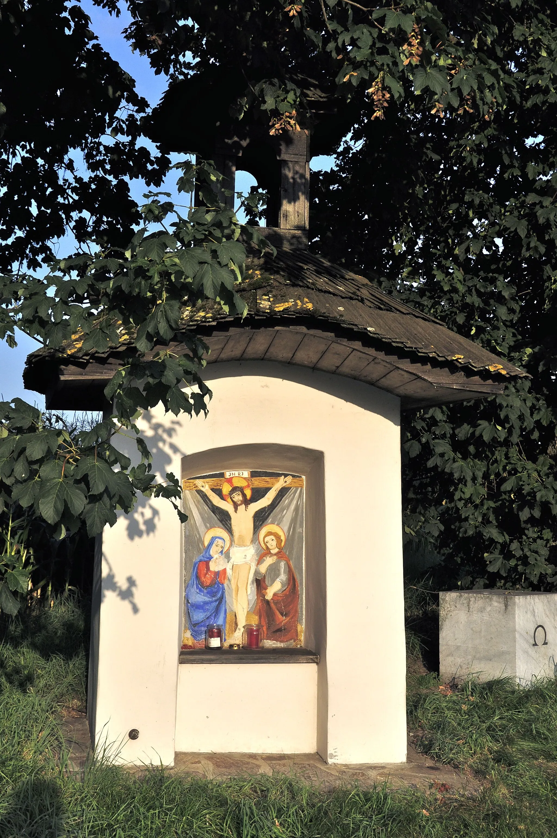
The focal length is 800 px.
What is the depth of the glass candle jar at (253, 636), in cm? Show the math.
Edges: (252, 624), (252, 649)
Actual size ≈ 20.1 cm
Apparent size = 649 - 624 = 25 px
Depth = focal length · actual size / apparent size = 800 · 20.1 / 25 = 643.2 cm
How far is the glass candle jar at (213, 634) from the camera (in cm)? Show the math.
Edges: (214, 623), (214, 648)
Actual size ≈ 19.6 cm
Apparent size = 648 - 623 = 25 px
Depth = focal length · actual size / apparent size = 800 · 19.6 / 25 = 627.2 cm
